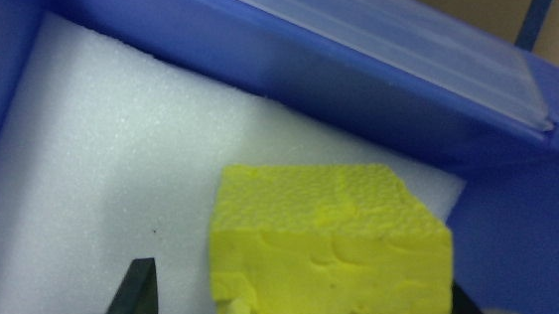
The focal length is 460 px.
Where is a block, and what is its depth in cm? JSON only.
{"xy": [328, 254], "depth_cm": 11.4}
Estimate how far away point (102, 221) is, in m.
0.17
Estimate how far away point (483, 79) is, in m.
0.15
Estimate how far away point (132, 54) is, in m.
0.17
